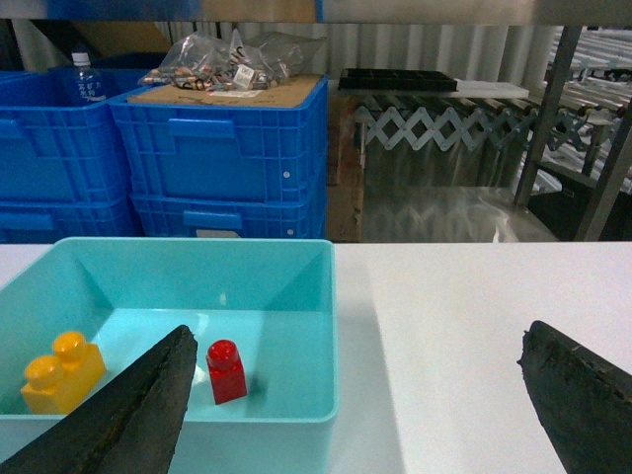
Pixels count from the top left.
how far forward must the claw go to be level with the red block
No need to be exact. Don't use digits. eighteen centimetres
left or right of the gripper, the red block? left
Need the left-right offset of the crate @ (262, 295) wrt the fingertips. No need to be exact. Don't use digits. left by nine centimetres
